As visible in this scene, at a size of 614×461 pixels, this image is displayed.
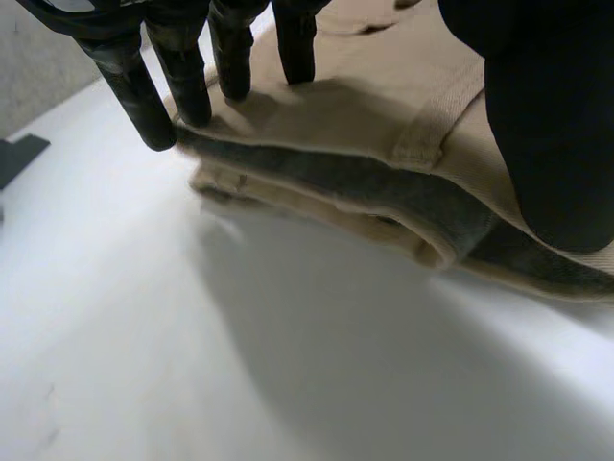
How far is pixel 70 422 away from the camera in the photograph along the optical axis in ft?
0.494

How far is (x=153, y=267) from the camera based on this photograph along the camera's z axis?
199 mm

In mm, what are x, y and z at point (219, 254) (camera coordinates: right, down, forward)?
(-44, 10, 188)

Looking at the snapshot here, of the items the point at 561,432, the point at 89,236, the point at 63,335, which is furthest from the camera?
the point at 89,236

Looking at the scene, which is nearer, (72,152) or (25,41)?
(72,152)

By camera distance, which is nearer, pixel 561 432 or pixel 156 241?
pixel 561 432

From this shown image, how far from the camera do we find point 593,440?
103 mm

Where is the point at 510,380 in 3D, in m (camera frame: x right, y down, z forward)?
(0.064, 0.046, 0.117)

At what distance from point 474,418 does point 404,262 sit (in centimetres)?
6.2

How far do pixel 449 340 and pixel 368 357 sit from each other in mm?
28

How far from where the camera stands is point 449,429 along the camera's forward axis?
0.111 meters

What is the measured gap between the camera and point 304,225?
0.183m

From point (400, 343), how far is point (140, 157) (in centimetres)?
25.8

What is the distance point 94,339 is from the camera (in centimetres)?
17.7

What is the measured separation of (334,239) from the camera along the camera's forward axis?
0.562 feet

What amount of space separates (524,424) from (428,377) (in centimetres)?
2.9

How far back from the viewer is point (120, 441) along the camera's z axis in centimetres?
13.7

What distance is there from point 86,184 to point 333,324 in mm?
261

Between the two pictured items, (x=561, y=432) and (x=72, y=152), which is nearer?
(x=561, y=432)

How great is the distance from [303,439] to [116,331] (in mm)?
106

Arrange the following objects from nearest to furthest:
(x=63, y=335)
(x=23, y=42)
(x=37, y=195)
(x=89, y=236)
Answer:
(x=63, y=335)
(x=89, y=236)
(x=37, y=195)
(x=23, y=42)

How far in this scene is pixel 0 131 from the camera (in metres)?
0.564

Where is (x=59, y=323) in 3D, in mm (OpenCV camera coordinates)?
(-130, 47, 195)
